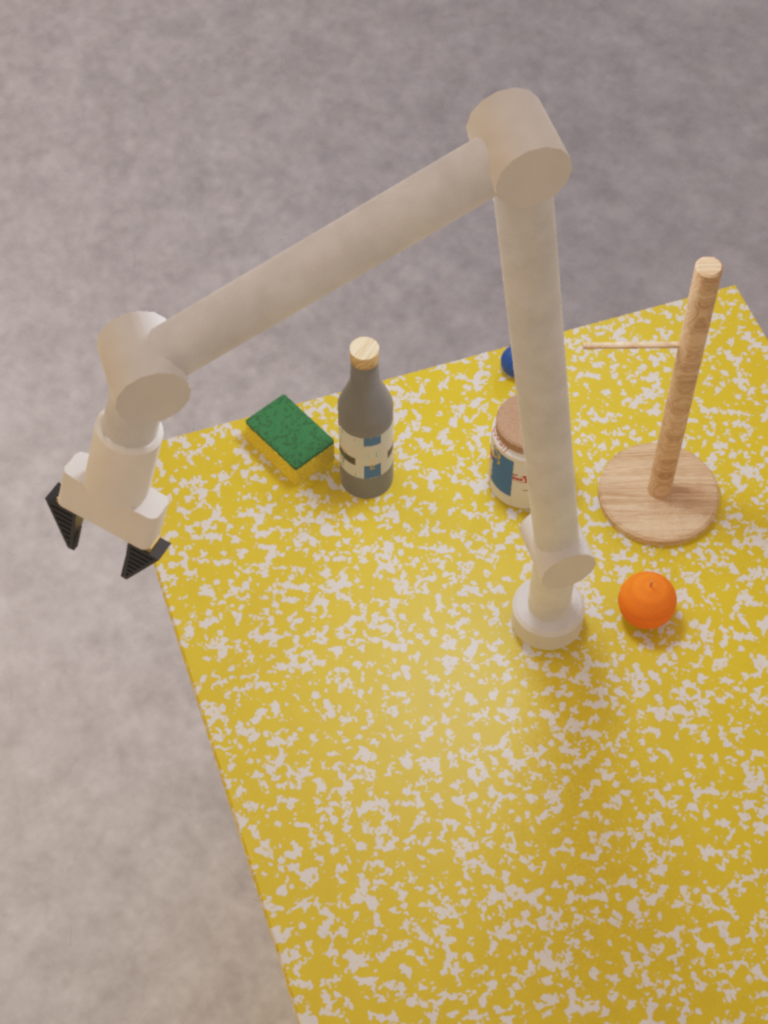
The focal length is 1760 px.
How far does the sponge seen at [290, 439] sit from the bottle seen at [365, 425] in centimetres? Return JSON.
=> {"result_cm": 14}
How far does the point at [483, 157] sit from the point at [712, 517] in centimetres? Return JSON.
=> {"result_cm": 79}
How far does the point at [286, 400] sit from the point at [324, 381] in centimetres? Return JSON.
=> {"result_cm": 95}
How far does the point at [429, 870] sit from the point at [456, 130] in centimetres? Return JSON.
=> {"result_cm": 189}
